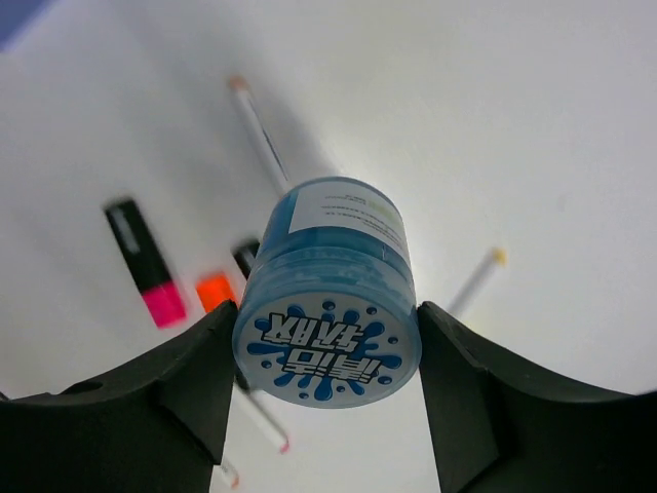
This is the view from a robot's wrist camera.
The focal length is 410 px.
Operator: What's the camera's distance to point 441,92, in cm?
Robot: 31.9
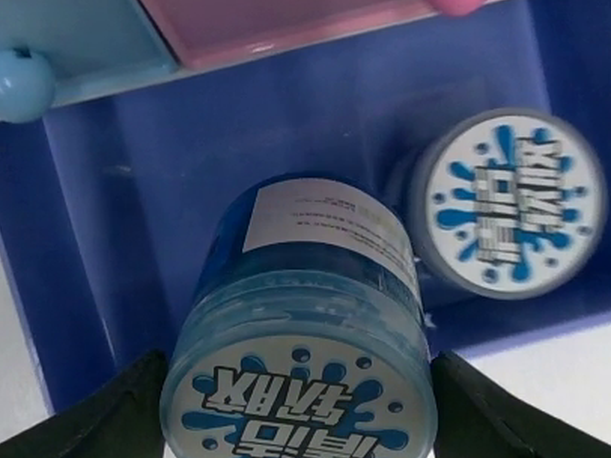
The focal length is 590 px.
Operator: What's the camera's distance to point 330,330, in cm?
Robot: 11.9
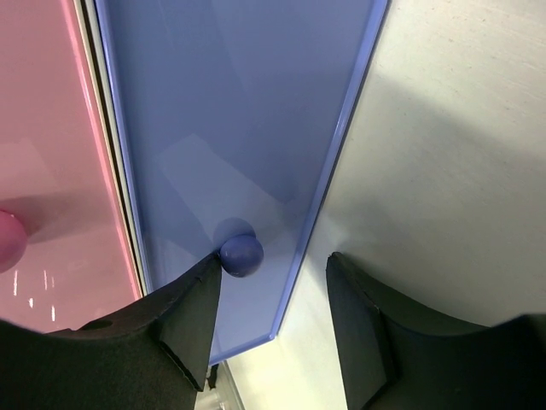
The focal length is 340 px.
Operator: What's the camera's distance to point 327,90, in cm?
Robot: 10.5
